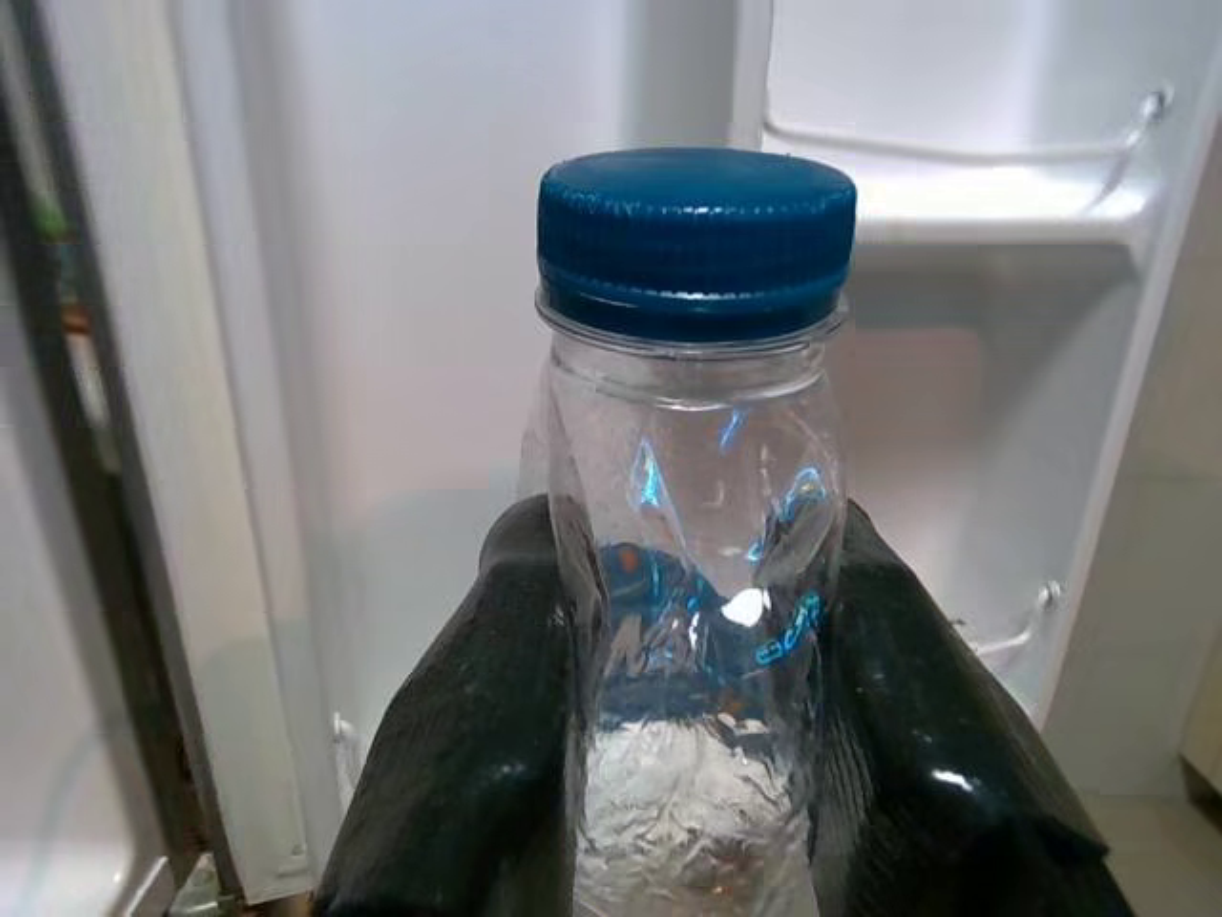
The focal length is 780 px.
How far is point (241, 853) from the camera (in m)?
0.313
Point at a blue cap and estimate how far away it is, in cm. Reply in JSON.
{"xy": [697, 237], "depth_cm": 6.1}
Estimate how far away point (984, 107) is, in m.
0.283
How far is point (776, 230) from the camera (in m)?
0.061
